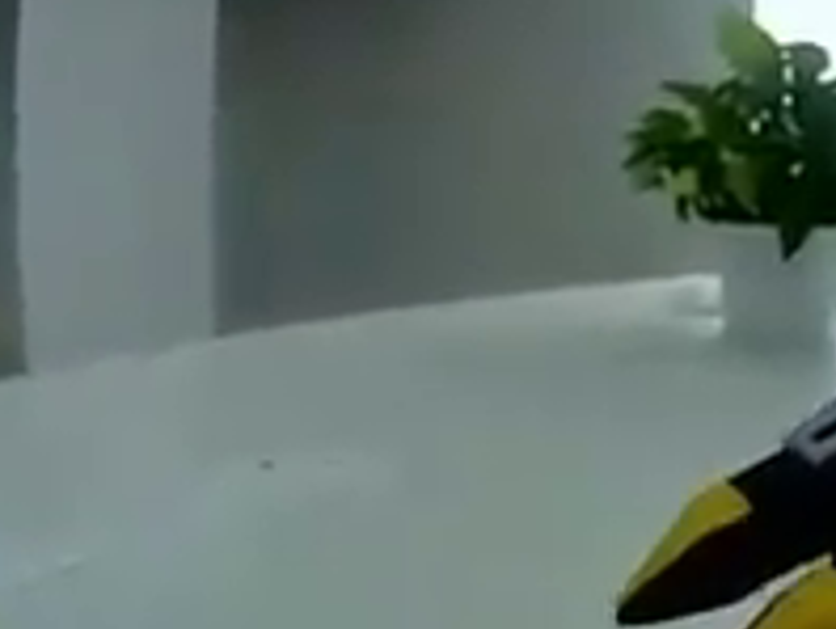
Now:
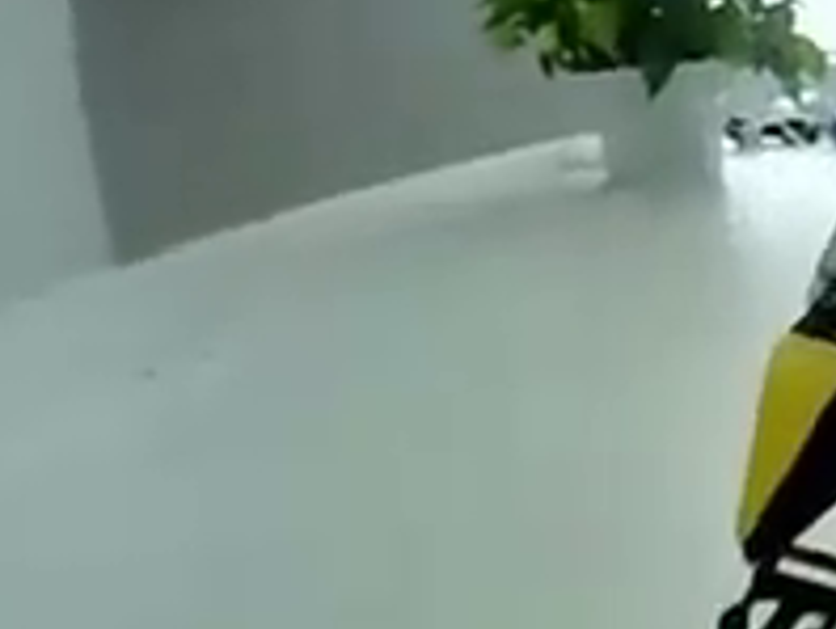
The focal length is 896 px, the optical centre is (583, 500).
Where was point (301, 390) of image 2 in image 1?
[417, 507]
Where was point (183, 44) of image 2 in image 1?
[323, 117]
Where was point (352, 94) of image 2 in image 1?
[480, 197]
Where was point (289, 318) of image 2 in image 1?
[406, 426]
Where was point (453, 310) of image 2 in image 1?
[572, 449]
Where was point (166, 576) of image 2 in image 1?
out of view
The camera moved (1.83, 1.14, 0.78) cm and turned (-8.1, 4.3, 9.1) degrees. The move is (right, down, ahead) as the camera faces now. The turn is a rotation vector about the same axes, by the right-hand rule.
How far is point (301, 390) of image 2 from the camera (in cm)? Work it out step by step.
In image 1: (417, 507)
Lens distortion: too large to triangulate
Estimated depth ≈ 39.4 cm
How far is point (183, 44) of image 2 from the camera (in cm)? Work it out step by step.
In image 1: (323, 117)
Lens distortion: too large to triangulate
Estimated depth ≈ 273.3 cm
